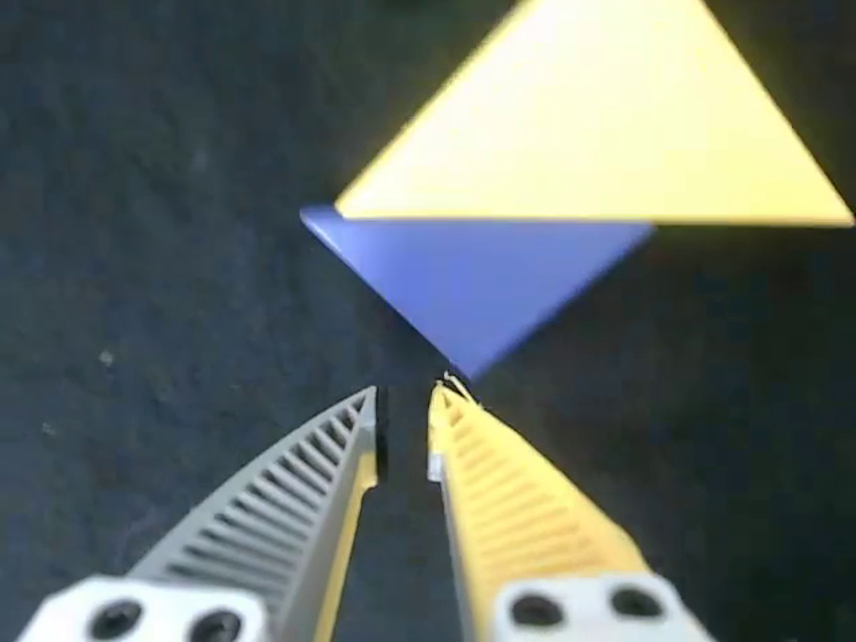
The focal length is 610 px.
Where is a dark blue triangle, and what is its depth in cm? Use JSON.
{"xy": [475, 280], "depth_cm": 12.9}
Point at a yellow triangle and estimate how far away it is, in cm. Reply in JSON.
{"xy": [602, 121], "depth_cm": 11.6}
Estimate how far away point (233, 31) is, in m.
0.12
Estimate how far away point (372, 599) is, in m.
0.17
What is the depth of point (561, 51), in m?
0.11
